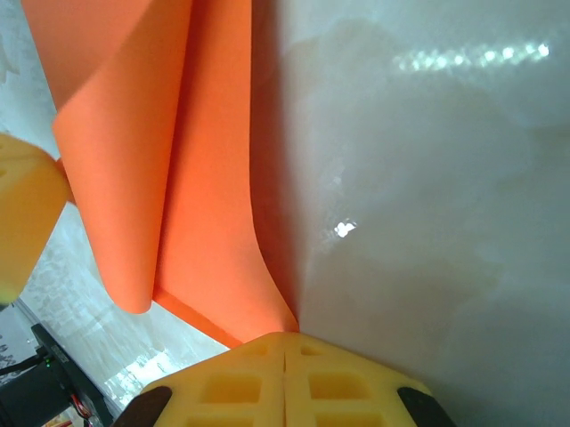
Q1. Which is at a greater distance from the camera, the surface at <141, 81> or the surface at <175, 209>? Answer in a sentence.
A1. Of the surface at <141, 81> and the surface at <175, 209>, the camera is farther from the surface at <175, 209>.

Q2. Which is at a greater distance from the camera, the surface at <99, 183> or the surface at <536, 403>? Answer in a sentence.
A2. Of the surface at <99, 183> and the surface at <536, 403>, the camera is farther from the surface at <99, 183>.

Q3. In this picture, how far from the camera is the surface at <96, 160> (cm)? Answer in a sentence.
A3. The camera is separated from the surface at <96, 160> by 7.8 cm.

